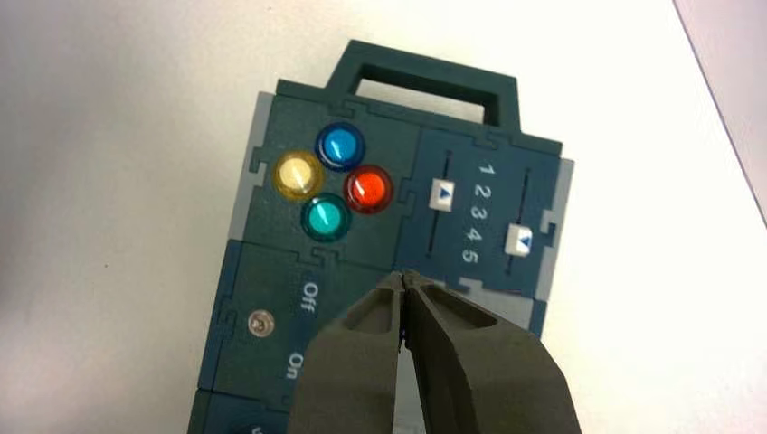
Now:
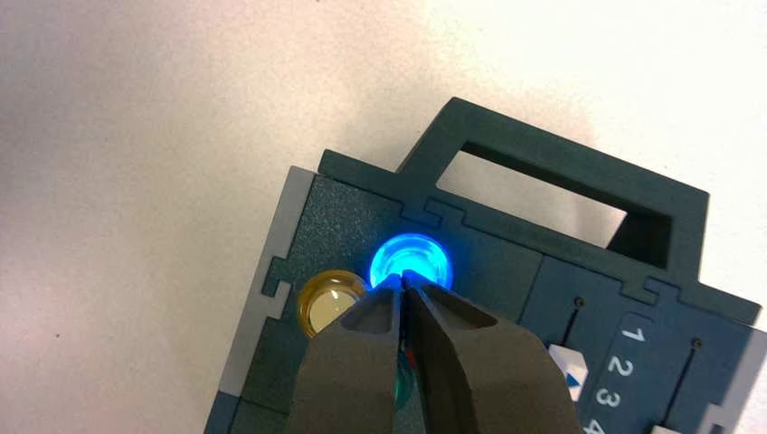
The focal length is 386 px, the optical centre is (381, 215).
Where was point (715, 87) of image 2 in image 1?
[549, 34]
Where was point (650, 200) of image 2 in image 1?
[481, 86]
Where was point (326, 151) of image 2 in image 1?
[279, 79]
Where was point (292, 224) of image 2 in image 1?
[264, 126]
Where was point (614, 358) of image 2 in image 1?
[477, 186]
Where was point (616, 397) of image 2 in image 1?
[484, 212]
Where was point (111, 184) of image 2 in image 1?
[137, 151]
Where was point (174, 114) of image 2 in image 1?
[178, 97]
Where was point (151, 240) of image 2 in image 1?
[169, 188]
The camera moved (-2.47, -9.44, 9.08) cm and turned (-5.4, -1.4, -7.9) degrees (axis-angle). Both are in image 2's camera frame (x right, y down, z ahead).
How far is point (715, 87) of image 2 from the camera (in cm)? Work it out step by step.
In image 1: (549, 34)
Lens distortion: small
Corrected for the turn = (549, 34) rotated by (5.4, 1.4, 7.9) degrees = (596, 13)
Parallax in x = 596 - 715 = -119 px
Pixels from centre = 596 - 381 = 215 px
Depth = (focal length * move right - pixels from centre * move ahead) / parallax = (386 * (-2.47) - 215 * 9.08) / (-119) = (-953.42 - 1952.2) / (-119) = -2905.62 / (-119) = 24.4 cm
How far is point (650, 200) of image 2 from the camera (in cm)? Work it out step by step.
In image 1: (481, 86)
Lens distortion: small
Corrected for the turn = (481, 86) rotated by (5.4, 1.4, 7.9) degrees = (515, 60)
Parallax in y = 60 - 200 = -140 px
Pixels from centre = 60 - 215 = -155 px
Depth = (focal length * move down - pixels from centre * move ahead) / parallax = (386 * (-9.44) - (-155) * 9.08) / (-140) = (-3643.84 - (-1407.4)) / (-140) = -2236.44 / (-140) = 16.0 cm
